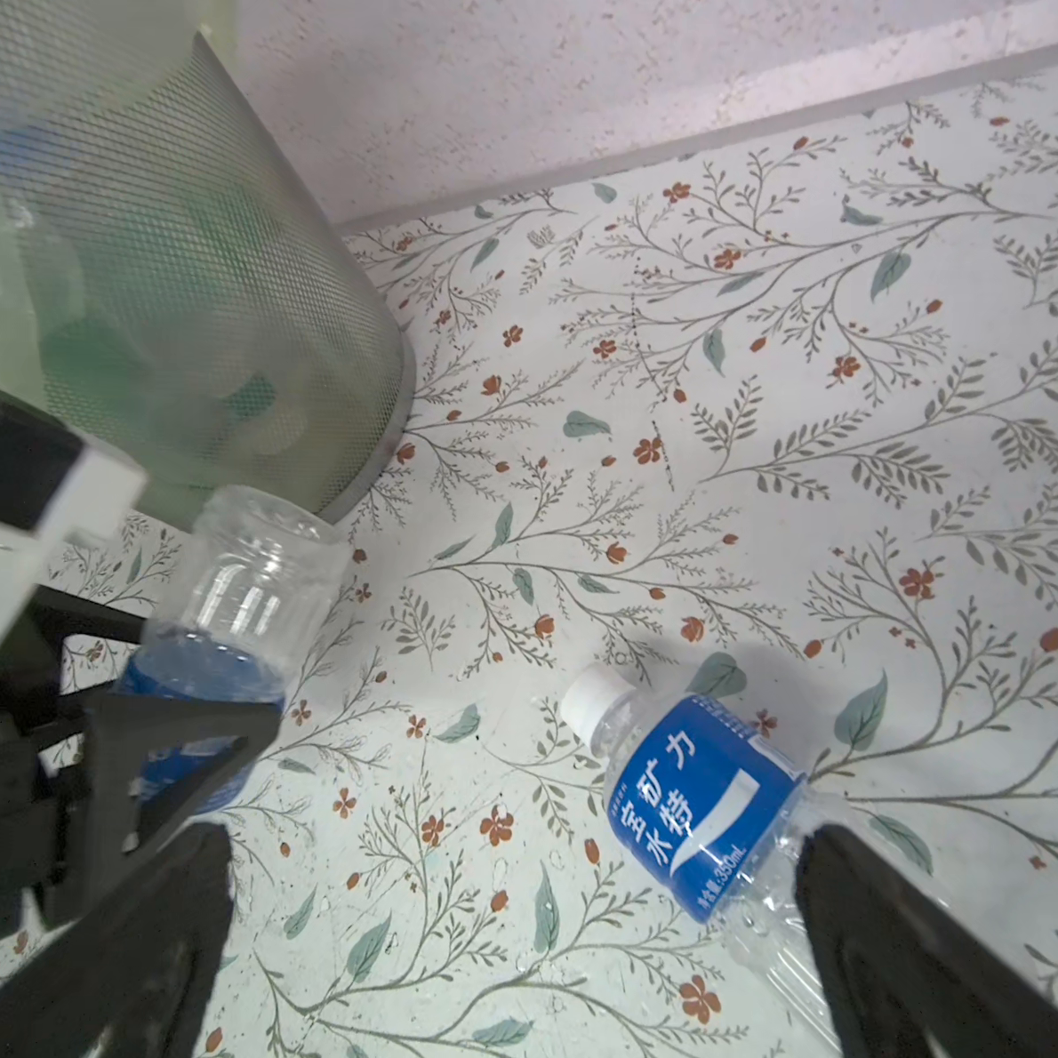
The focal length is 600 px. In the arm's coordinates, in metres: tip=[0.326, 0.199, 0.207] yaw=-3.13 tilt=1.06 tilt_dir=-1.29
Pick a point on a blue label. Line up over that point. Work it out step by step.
Blue label: at (706, 783)
Spot straight below the gripper: (691, 884)
Offset right in the picture ≈ 0.010 m
Offset up in the picture ≈ 0.029 m
Picture right, in the arm's axes = (cos(yaw), sin(yaw)) = (cos(-3.13), sin(-3.13)) = (-1.000, -0.012)
Picture up, in the arm's axes = (-sin(yaw), cos(yaw)) = (0.012, -1.000)
Move = offset right × picture right + offset up × picture up = 0.010 × (-1.000, -0.012) + 0.029 × (0.012, -1.000) = (-0.010, -0.029) m
Goal = tip + move = (0.326, 0.199) + (-0.010, -0.029) = (0.316, 0.170) m
Length of the move = √((-0.010)² + (-0.029)²) = 0.031 m
Lined up to begin with (within 0.02 m)? 0.031 ≥ 0.02, so no
